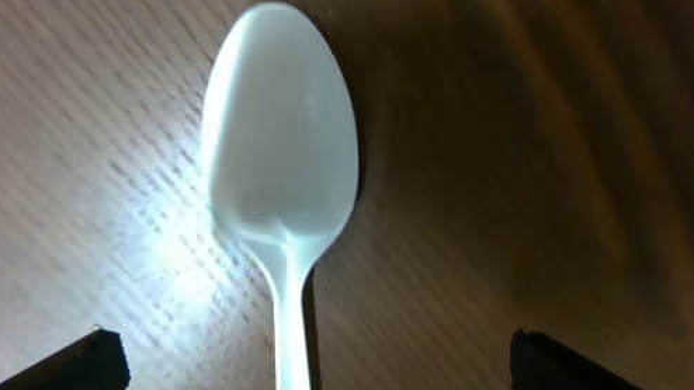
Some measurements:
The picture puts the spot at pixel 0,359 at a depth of 0.140 m.
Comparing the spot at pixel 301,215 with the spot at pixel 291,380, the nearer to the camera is the spot at pixel 301,215.
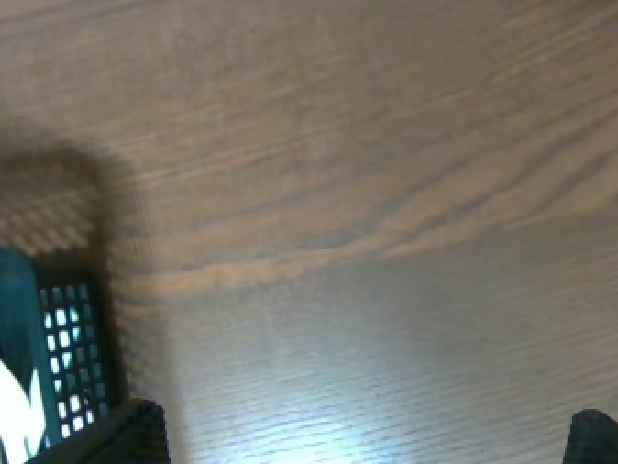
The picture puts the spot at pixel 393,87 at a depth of 0.365 m.
